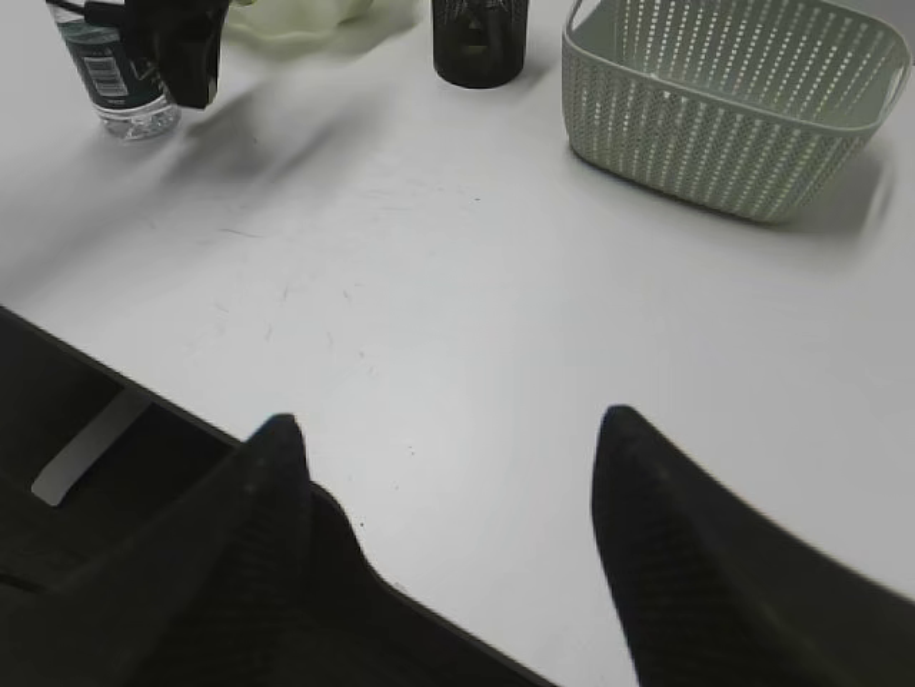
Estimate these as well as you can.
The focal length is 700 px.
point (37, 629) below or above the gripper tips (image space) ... below
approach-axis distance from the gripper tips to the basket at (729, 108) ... 12.6in
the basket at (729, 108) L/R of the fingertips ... right
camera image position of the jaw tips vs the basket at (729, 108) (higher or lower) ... lower
